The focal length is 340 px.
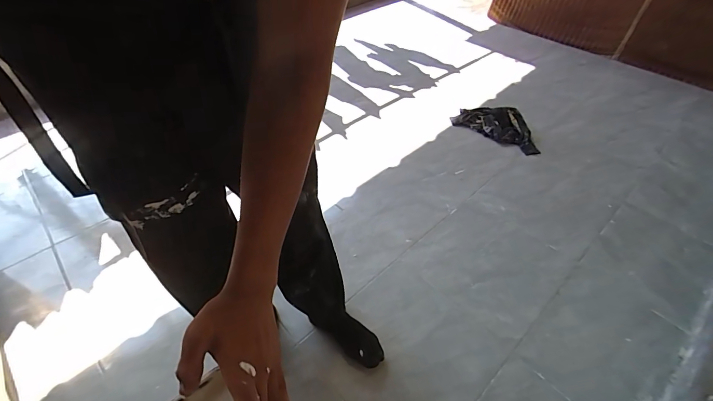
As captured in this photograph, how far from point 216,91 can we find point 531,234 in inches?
42.15

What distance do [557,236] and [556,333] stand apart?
14.23 inches

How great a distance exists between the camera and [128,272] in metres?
1.034

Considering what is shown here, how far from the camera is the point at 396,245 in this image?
110.0 cm

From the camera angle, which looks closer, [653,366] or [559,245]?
[653,366]

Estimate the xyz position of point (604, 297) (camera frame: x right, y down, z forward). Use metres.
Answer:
(0.715, 0.279, 0.983)

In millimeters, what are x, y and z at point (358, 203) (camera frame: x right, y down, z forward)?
(8, 12, 1221)

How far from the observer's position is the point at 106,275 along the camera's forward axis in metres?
1.019

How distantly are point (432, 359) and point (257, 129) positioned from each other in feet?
2.445

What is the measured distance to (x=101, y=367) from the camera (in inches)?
33.93

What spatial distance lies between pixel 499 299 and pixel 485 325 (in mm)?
103

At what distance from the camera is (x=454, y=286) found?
0.993 metres

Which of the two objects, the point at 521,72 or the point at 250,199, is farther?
the point at 521,72

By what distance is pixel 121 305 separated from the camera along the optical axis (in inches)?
38.43

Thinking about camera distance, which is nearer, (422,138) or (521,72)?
(422,138)

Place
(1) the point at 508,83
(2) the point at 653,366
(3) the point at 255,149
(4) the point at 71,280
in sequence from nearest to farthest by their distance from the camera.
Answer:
(3) the point at 255,149
(2) the point at 653,366
(4) the point at 71,280
(1) the point at 508,83

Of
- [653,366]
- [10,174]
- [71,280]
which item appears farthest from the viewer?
[10,174]

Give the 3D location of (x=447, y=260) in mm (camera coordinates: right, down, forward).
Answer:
(281, 185, 1052)

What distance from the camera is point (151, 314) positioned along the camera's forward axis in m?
0.963

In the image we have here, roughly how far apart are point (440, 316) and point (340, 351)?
28.6 cm

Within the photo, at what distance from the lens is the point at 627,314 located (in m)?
0.940

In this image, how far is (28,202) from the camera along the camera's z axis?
4.154 feet

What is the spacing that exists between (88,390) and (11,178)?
39.21 inches
